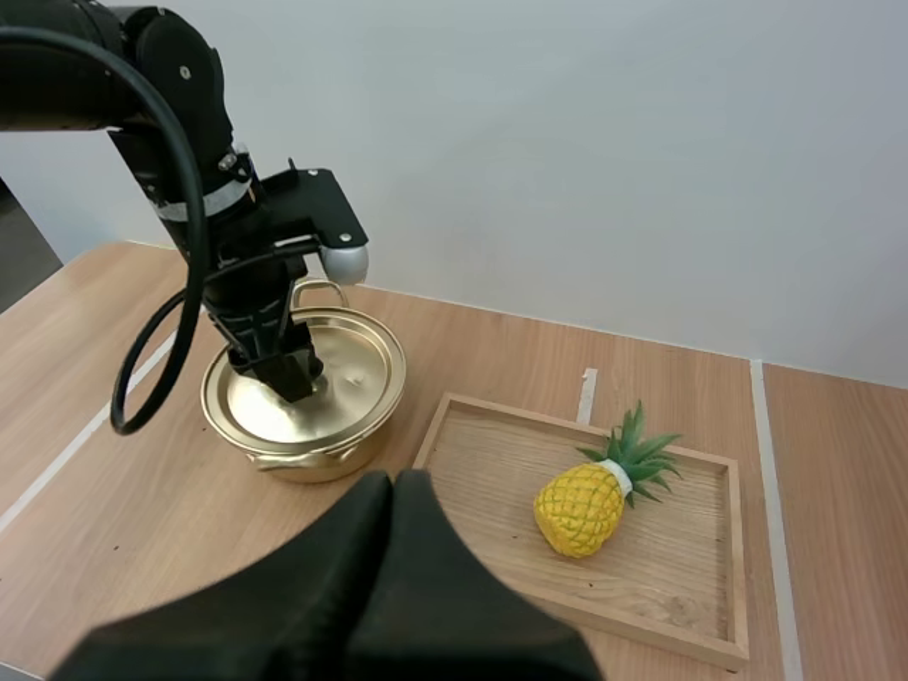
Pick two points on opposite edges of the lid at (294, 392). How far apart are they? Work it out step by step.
Real span ≈ 16.3 cm
Opposite edges: (219, 431), (397, 340)
Apparent span = √((397 - 219)² + (431 - 340)²) = 200 px
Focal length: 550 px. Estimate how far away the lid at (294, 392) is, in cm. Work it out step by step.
Depth = focal length · real span / apparent span = 550 · 16.3 / 200 = 44.8 cm
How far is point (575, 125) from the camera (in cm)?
45.5
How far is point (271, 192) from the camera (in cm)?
36.5
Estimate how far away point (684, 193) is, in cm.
47.0
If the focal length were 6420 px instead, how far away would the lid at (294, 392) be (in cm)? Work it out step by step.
Depth = focal length · real span / apparent span = 6420 · 16.3 / 200 = 523.2 cm
